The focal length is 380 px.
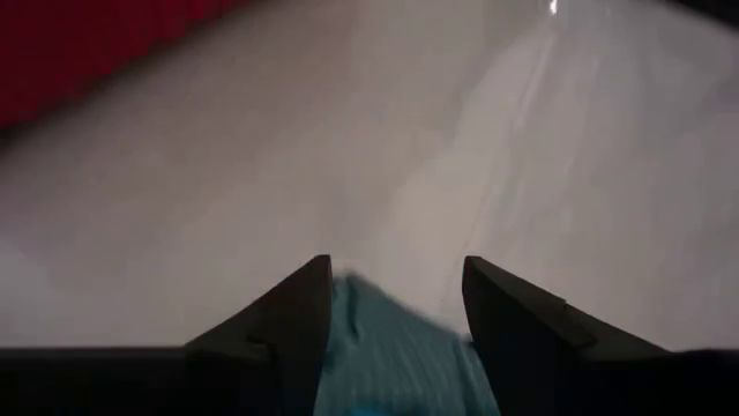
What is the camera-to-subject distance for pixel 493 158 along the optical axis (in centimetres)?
38.8

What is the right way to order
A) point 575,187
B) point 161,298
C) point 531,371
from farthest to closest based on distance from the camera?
point 575,187
point 161,298
point 531,371

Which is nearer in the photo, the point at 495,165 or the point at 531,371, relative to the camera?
the point at 531,371

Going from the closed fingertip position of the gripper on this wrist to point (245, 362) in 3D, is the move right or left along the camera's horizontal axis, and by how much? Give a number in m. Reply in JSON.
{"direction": "left", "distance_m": 0.026}

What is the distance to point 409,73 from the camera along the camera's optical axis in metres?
0.41

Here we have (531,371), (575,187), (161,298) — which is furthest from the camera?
(575,187)

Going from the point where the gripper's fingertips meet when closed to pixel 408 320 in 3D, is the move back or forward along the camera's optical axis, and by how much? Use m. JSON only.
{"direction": "forward", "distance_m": 0.130}

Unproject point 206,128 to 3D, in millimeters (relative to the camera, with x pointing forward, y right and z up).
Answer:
(346, -155, 77)

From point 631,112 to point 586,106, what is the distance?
2.43 inches

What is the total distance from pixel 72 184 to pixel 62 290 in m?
0.09

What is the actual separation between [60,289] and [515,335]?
1.079 ft

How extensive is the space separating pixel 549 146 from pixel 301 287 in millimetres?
397

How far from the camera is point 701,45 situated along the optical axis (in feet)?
1.72

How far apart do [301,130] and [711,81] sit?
55.2 centimetres

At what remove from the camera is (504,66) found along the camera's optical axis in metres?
0.45

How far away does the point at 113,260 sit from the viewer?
28.8 cm

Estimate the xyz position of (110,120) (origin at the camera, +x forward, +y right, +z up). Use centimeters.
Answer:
(33.2, -23.6, 8.2)

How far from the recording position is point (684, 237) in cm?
39.0

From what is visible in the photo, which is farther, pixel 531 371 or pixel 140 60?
pixel 140 60

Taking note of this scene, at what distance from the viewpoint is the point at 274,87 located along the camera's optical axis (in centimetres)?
37.7

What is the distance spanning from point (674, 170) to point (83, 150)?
60.6 cm

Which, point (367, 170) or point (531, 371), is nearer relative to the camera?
point (531, 371)

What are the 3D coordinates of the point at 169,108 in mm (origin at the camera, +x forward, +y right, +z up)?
(347, -190, 97)

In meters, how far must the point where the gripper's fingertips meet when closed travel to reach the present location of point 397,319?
0.14

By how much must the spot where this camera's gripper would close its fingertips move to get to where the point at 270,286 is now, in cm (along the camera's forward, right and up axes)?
(19.1, -9.2, -4.1)

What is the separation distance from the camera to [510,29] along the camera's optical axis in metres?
0.47

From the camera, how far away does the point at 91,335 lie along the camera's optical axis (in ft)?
0.87
